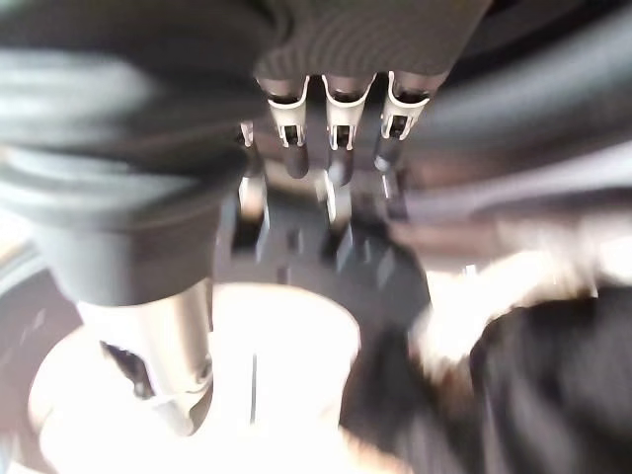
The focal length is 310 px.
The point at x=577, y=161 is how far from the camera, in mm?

203

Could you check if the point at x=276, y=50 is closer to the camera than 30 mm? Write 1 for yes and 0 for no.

0

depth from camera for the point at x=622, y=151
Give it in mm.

191

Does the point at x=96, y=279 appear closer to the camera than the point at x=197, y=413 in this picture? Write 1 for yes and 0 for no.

1

